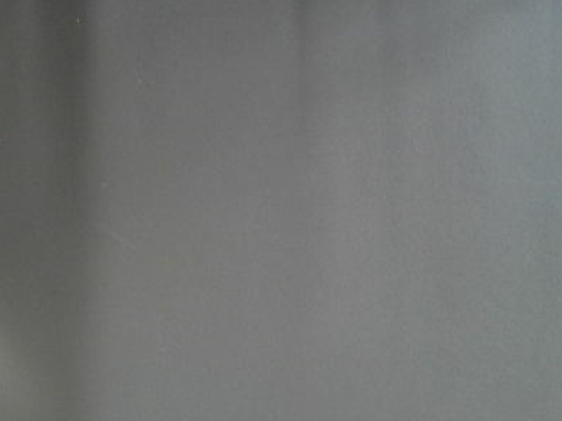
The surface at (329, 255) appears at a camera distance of 32.6 centimetres.
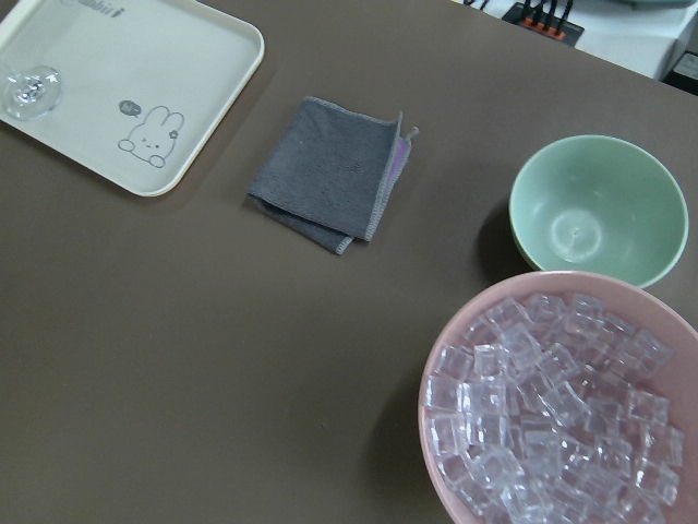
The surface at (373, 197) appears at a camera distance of 47.2 centimetres.
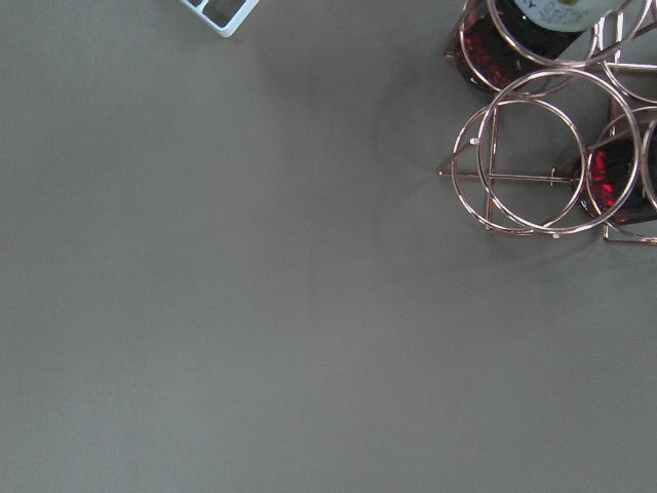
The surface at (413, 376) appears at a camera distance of 37.2 centimetres.
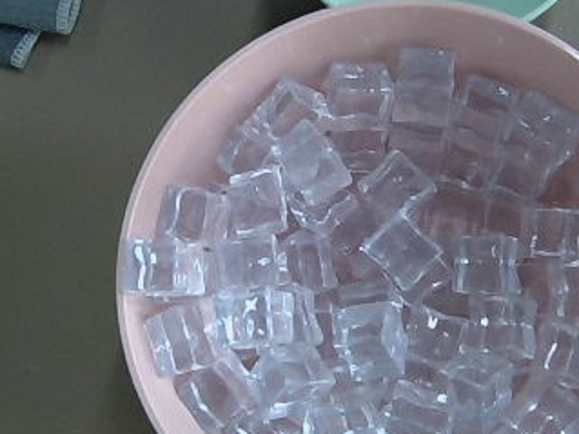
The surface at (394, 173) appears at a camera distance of 34.8 centimetres.
